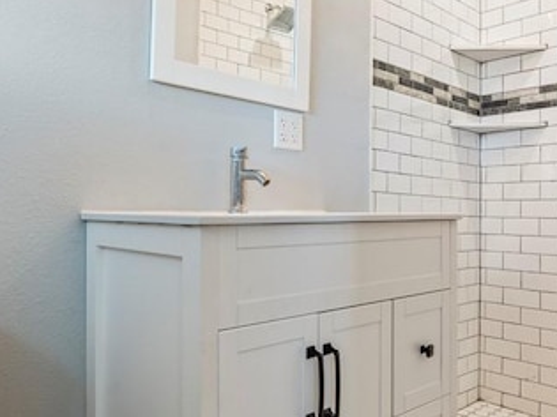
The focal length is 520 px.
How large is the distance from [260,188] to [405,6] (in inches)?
43.1

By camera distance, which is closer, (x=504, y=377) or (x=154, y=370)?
(x=154, y=370)

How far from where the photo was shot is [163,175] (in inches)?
53.5

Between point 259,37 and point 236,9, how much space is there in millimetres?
111

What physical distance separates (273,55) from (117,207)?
733 mm

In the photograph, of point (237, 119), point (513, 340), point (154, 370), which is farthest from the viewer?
point (513, 340)

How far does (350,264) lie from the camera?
1.18 metres

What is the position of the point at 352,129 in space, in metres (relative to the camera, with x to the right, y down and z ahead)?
(0.26, -0.28, 1.93)

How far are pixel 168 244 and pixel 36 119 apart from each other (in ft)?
1.53

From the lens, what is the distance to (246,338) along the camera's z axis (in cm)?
97

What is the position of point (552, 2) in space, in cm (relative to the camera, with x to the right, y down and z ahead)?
(116, -88, 236)

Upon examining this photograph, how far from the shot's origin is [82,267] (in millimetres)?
1207

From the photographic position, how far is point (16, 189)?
1.10 meters

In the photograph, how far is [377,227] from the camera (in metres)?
1.26

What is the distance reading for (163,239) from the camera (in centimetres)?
97

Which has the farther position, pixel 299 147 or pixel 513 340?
pixel 513 340

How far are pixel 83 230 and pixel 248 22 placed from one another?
0.83 m

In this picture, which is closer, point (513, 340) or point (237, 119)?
point (237, 119)

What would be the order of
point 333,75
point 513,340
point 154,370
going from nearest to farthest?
1. point 154,370
2. point 333,75
3. point 513,340

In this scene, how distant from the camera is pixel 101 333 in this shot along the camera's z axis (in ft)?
3.82

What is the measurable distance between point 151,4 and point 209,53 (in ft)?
0.70

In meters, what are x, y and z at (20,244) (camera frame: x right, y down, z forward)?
(-0.58, 0.08, 1.10)

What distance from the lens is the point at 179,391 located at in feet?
3.10
